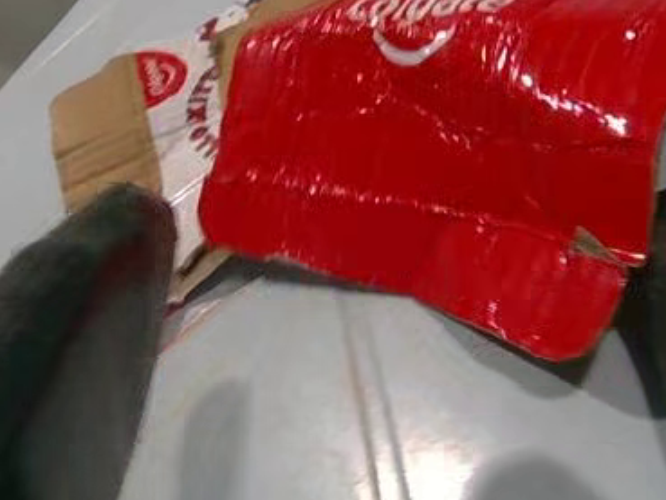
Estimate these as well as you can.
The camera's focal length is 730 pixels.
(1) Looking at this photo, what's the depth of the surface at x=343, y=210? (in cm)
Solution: 14.1 centimetres
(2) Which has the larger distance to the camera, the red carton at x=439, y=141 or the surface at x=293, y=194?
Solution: The surface at x=293, y=194
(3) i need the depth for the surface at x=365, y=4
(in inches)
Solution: 5.5 inches
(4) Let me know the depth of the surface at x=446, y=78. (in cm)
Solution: 12.1 centimetres
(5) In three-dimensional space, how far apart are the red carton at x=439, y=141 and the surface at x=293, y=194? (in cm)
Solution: 3.8 centimetres
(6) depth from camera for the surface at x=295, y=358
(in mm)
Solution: 144 millimetres
